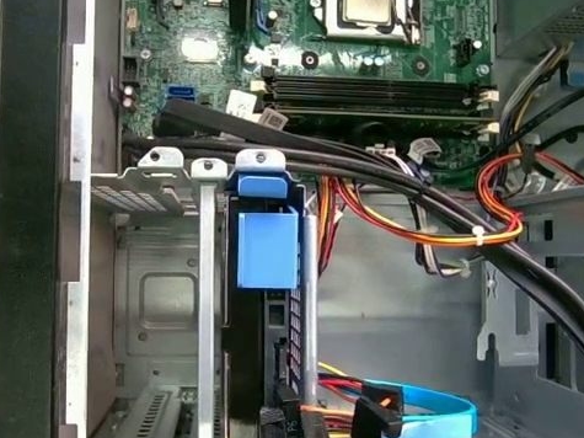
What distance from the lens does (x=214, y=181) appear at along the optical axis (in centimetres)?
16.9

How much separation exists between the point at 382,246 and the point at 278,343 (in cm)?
18.0

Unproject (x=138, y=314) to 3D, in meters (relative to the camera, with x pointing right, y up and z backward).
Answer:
(-0.099, -0.061, -0.304)

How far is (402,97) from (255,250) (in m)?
0.20

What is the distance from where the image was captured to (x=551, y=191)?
0.27 m

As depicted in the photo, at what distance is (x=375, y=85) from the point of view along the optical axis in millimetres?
319

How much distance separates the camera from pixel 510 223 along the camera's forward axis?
0.25 metres

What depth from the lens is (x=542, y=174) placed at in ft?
0.97

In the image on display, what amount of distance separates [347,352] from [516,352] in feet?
0.34

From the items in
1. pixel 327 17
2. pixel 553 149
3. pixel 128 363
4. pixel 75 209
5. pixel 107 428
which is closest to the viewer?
pixel 75 209

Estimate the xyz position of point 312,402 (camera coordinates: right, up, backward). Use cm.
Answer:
(0.7, -6.6, -17.2)

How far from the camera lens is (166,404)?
0.27m

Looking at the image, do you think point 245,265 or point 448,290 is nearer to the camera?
point 245,265

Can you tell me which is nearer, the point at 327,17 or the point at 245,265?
the point at 245,265

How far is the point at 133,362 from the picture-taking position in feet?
0.99

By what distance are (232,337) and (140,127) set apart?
0.597 ft

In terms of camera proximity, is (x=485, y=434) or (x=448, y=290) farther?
(x=448, y=290)

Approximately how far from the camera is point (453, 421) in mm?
151

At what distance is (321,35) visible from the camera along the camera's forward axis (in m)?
0.32

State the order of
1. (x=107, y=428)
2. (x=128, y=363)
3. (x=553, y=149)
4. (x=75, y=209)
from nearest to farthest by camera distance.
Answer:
1. (x=75, y=209)
2. (x=107, y=428)
3. (x=128, y=363)
4. (x=553, y=149)

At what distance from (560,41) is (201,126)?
243 mm

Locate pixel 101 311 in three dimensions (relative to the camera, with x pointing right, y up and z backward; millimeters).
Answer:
(-107, -52, -265)

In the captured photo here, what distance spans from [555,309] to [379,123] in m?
0.14
